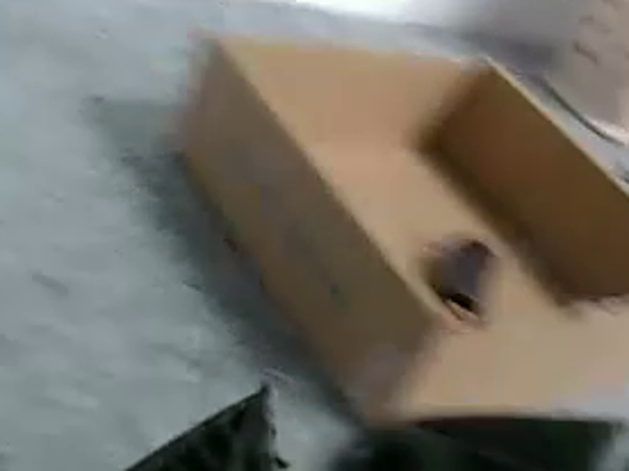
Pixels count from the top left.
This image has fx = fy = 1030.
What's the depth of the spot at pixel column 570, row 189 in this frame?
16.8in
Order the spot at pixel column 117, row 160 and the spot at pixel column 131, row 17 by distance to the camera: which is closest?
The spot at pixel column 117, row 160
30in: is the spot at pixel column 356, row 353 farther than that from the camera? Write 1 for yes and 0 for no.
0
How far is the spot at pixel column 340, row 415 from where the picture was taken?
12.1in
